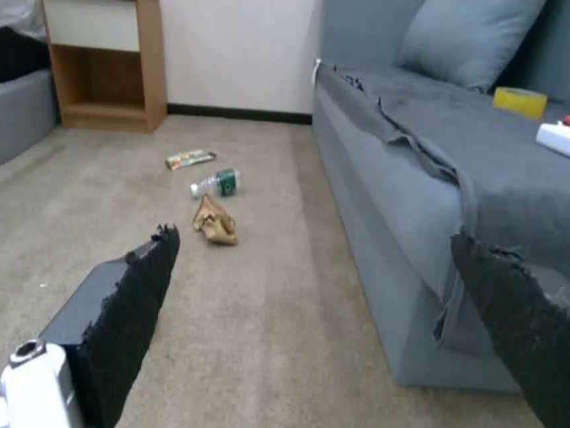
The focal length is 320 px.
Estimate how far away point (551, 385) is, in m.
0.077
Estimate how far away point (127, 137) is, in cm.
147.4
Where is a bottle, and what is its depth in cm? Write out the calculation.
Location: (222, 183)
Opposite edges: (191, 185), (239, 181)
Apparent span = √((239 − 191)² + (185 − 181)²) = 48 px
Physical span ≈ 16.1 cm
Depth = focal length × physical span / apparent span = 320 × 16.1 / 48 = 107.3 cm
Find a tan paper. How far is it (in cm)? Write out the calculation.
Location: (211, 220)
Opposite edges: (198, 208), (237, 243)
Apparent span = √((237 − 198)² + (243 − 208)²) = 52 px
Physical span ≈ 15.6 cm
Depth = focal length × physical span / apparent span = 320 × 15.6 / 52 = 96.0 cm
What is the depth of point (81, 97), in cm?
159.2
